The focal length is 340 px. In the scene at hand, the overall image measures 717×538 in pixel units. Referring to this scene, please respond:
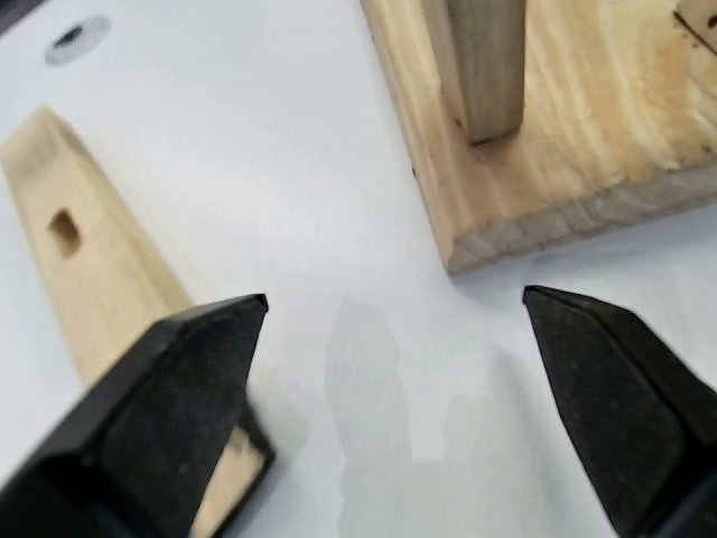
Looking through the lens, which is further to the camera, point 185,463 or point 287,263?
point 287,263

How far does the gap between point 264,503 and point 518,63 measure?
15.7cm

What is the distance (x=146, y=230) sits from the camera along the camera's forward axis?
0.538 feet

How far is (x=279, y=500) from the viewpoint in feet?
0.38

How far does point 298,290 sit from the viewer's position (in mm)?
141

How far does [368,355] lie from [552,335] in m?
0.06

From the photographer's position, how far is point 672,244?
119mm

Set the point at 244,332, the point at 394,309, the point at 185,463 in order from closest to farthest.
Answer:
the point at 185,463 < the point at 244,332 < the point at 394,309

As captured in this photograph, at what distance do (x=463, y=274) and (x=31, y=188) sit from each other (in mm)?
211

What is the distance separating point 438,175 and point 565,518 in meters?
0.11

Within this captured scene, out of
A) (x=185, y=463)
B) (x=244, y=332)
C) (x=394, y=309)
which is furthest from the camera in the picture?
(x=394, y=309)

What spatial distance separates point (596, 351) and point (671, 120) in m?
0.09

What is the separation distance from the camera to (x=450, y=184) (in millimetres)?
114

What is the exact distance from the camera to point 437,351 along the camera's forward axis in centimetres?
12.3

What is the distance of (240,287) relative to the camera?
146 millimetres

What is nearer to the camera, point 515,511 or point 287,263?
point 515,511

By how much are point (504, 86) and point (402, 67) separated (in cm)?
5.4

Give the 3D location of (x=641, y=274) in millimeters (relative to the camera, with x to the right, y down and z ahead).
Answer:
(93, -4, 117)

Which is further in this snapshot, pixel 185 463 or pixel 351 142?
pixel 351 142

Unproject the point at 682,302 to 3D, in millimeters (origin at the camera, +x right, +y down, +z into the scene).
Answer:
(103, 5, 112)

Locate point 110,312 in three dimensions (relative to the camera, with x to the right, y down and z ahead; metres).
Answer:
(-0.103, 0.010, 0.134)

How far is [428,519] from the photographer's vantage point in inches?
4.15

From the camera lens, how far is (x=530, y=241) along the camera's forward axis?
121mm
